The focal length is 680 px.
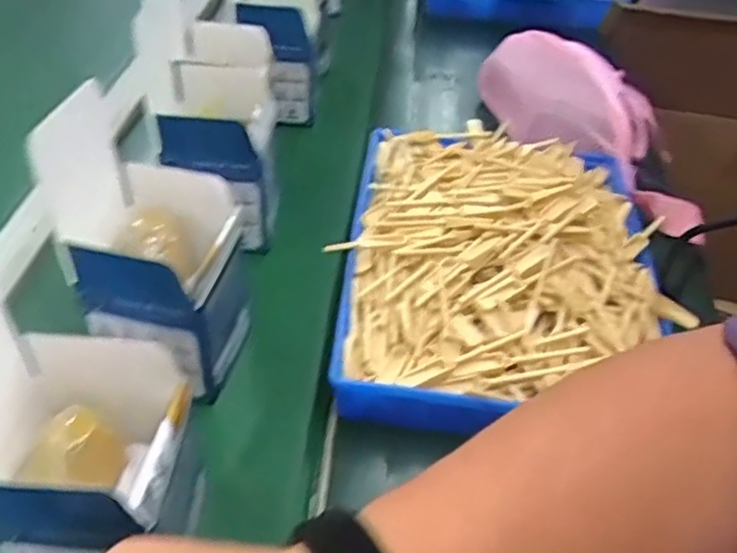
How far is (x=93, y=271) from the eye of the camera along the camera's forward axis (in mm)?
392

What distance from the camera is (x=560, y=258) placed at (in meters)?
0.512

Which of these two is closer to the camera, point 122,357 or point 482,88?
point 122,357

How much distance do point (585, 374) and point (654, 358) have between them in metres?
0.031

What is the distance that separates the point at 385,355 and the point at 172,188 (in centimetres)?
17.7

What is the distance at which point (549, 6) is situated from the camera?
948 millimetres

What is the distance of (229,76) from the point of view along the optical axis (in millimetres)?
559

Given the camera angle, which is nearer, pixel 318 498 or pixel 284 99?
pixel 318 498

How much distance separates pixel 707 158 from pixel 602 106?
0.525m

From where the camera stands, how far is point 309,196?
83.7 centimetres

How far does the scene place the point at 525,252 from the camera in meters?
0.501

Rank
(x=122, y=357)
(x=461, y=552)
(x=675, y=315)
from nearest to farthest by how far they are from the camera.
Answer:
(x=461, y=552), (x=122, y=357), (x=675, y=315)

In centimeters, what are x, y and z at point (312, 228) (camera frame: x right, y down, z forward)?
(-6.8, -5.7, 83.2)

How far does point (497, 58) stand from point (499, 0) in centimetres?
21.8

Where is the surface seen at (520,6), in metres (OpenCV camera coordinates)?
(0.206, -0.362, 0.945)

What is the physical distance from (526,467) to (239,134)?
1.140 ft

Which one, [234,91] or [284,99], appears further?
[284,99]

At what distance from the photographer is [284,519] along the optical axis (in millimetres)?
422

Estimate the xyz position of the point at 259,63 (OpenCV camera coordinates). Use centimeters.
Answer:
(-9.7, -18.8, 61.9)

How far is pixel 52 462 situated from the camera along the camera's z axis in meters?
0.313

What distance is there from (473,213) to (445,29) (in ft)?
1.736

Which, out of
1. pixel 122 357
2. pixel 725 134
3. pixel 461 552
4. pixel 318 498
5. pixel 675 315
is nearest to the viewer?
pixel 461 552

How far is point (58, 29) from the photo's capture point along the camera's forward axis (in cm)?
90.8
